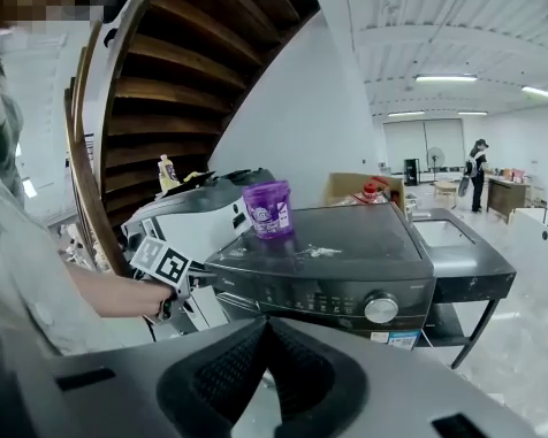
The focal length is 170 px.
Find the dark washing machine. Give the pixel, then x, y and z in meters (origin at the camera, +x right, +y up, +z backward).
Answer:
(358, 250), at (0.210, -0.074, -0.401)

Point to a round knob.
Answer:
(381, 309)

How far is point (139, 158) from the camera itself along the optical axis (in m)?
1.313

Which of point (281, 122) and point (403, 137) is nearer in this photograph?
point (281, 122)

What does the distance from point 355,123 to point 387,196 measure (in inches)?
31.32

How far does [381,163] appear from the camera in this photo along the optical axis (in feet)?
16.772

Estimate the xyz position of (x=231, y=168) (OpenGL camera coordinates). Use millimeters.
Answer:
(-507, 624, -2052)

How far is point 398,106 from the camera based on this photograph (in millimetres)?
3919

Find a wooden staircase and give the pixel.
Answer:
(187,75)

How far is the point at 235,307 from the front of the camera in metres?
0.504

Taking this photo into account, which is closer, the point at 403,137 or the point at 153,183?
the point at 153,183

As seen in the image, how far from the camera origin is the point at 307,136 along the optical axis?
1.662 m

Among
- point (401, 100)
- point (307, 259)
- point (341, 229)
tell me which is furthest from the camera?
point (401, 100)

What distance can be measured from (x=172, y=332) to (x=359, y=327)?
65.34 inches

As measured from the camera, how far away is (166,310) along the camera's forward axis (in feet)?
0.934

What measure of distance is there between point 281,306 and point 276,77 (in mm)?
2025

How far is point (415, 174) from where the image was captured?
15.899 feet

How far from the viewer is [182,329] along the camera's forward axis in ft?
3.157

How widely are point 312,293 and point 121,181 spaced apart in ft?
6.100

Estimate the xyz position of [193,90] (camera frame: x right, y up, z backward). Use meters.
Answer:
(-0.699, 1.178, -1.295)
